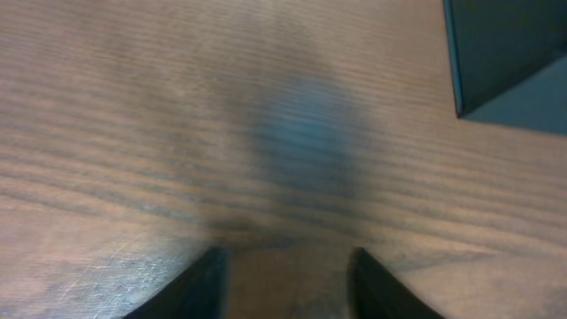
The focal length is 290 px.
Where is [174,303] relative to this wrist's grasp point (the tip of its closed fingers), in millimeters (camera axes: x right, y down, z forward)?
(-22, -4, -36)

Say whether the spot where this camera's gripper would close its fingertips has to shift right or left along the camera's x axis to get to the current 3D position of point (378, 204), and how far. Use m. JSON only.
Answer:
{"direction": "right", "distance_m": 0.049}

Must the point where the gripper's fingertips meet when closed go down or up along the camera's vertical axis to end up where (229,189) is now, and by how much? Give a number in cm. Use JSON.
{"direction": "up", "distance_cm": 2.0}

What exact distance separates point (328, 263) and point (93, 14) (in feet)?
0.583

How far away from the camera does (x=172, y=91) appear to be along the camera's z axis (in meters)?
0.147

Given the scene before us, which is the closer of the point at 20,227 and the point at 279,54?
the point at 20,227

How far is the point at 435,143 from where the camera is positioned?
6.52 inches

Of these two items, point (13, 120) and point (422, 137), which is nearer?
point (13, 120)

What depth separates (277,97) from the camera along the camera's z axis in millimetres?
157

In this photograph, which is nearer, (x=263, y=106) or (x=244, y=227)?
(x=244, y=227)

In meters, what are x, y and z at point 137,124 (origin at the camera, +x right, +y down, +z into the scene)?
(-0.072, -0.017, 0.138)

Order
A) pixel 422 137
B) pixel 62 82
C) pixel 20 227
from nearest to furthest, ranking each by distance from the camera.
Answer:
pixel 20 227
pixel 62 82
pixel 422 137

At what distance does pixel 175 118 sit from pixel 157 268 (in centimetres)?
7.0

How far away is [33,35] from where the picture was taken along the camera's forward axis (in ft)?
0.470

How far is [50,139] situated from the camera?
5.08 inches

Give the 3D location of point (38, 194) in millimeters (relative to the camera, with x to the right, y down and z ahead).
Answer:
(-105, 15, 121)

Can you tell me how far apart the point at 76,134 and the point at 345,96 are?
13.7cm

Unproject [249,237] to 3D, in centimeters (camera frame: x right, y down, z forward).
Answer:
(-1.7, 3.5, 13.1)

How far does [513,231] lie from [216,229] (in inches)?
6.23

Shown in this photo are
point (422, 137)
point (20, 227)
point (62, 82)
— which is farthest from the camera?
point (422, 137)

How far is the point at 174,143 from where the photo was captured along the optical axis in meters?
0.138

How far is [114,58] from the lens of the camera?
0.483 feet

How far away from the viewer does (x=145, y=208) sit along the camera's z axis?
0.127m

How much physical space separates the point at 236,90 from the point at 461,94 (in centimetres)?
13.6

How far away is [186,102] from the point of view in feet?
0.481

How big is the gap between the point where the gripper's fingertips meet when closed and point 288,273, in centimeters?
3.8
